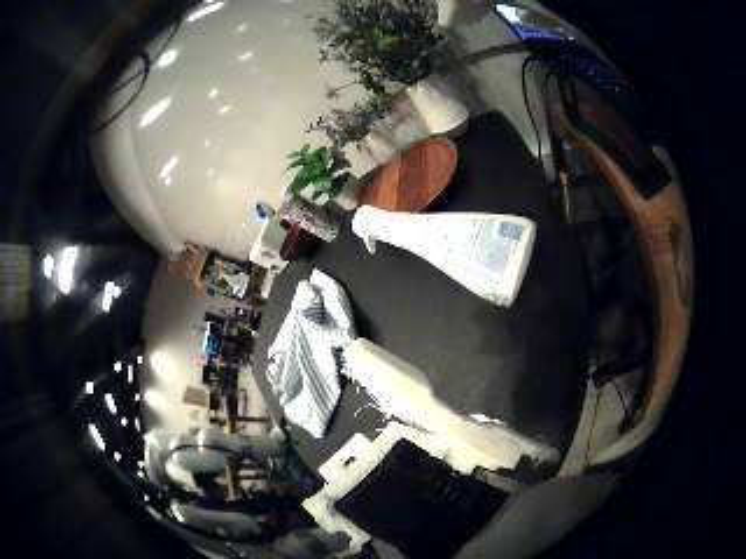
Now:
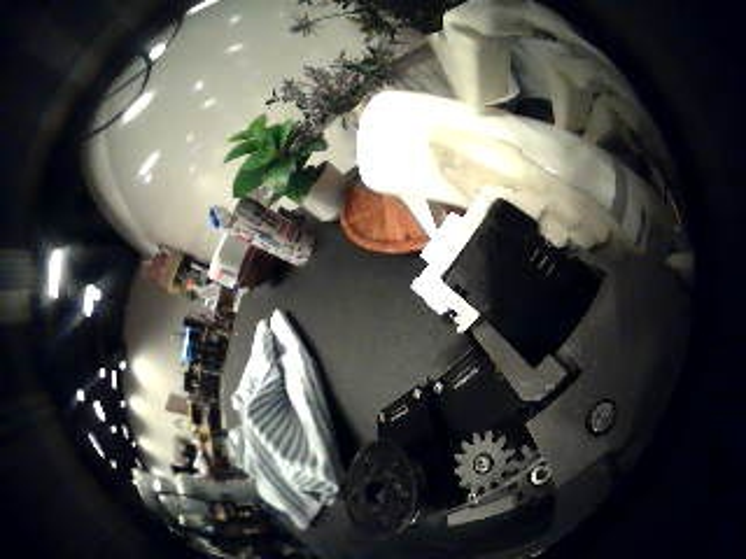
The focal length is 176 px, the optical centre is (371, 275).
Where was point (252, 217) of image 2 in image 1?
[301, 206]
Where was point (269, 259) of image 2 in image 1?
[307, 238]
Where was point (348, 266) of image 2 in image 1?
hidden
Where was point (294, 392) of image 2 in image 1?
[331, 303]
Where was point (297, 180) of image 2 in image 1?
[333, 184]
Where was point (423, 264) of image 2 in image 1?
hidden
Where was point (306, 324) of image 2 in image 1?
[341, 276]
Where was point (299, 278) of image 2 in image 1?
[330, 248]
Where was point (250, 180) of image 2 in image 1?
[302, 182]
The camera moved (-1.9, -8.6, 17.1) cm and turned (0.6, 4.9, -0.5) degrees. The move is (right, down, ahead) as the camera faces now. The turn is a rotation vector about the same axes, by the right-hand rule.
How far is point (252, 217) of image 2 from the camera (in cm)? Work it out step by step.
In image 1: (301, 206)
Lens distortion: too large to triangulate
Estimated depth: about 26.8 cm
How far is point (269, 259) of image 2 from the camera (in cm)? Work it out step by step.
In image 1: (307, 238)
Lens distortion: too large to triangulate
Estimated depth: about 40.1 cm
